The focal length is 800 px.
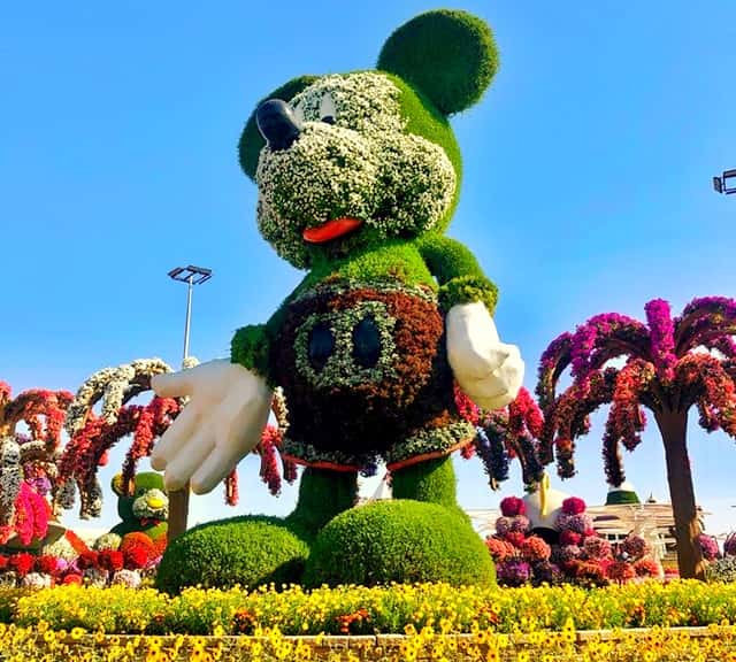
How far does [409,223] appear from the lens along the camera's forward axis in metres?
6.71

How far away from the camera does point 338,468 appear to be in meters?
6.37

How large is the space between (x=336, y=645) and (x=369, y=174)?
3.61 m

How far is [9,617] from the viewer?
593cm

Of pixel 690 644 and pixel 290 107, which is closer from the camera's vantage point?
pixel 690 644

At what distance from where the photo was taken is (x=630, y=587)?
580cm

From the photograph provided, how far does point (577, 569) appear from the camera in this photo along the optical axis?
372 inches

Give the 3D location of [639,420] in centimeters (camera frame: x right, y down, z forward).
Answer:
(347, 114, 1016)

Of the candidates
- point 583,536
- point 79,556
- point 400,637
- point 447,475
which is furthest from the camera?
point 79,556

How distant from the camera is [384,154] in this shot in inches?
256

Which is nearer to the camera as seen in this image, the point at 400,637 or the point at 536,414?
the point at 400,637

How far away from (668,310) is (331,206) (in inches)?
221

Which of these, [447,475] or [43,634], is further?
[447,475]

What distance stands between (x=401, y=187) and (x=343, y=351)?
59.0 inches

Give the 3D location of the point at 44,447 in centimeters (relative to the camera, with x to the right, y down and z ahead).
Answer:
(-643, 232, 1581)

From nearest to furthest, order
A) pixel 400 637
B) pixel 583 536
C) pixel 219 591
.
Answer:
pixel 400 637 → pixel 219 591 → pixel 583 536

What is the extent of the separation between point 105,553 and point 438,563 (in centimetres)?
927

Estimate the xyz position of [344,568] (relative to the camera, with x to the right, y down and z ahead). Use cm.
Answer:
(-16, 157, 527)

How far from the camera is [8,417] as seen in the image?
15.0 meters

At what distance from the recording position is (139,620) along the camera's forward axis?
4.84m

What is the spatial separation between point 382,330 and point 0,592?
4.21 metres

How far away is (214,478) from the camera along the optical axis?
21.1ft

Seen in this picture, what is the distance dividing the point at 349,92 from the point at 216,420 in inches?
117
